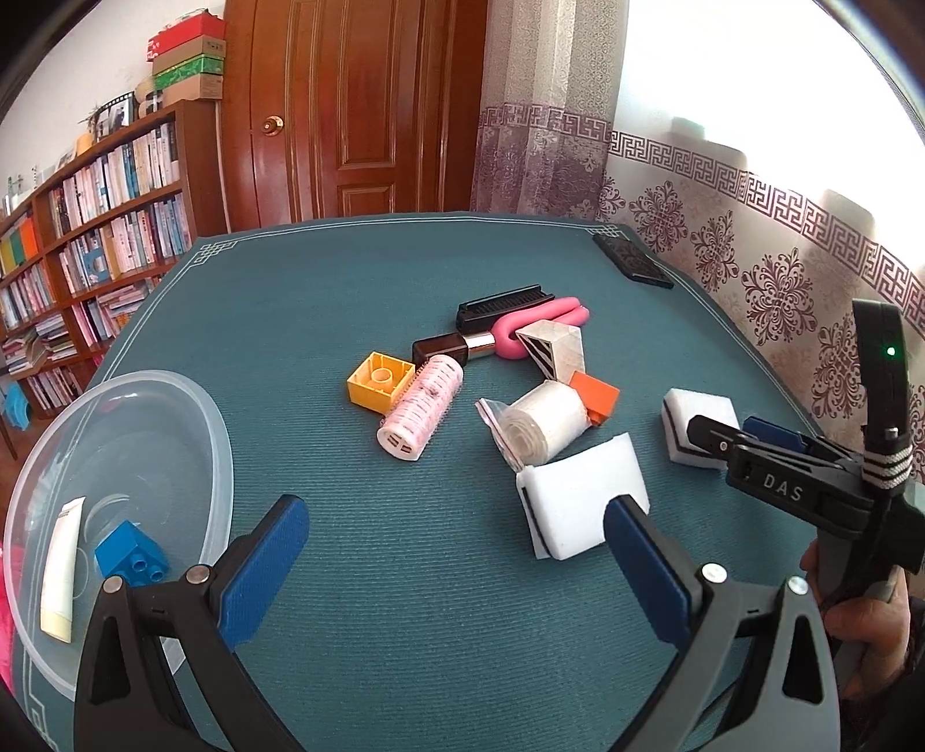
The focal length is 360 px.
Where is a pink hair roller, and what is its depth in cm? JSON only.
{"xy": [422, 408], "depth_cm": 19.7}
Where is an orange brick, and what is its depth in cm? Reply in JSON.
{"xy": [596, 397], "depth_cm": 20.4}
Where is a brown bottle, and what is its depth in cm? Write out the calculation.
Position in the image: (446, 347)
Opposite edges: (412, 351), (494, 347)
Size in pixels = √((494 - 412)² + (351 - 347)²) = 82 px
True size ≈ 6.1 cm
Depth = focal length · true size / size in pixels = 360 · 6.1 / 82 = 26.8 cm
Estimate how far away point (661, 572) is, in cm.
6.7
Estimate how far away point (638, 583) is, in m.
0.077
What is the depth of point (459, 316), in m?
0.280
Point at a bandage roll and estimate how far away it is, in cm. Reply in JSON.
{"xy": [544, 428], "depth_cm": 17.8}
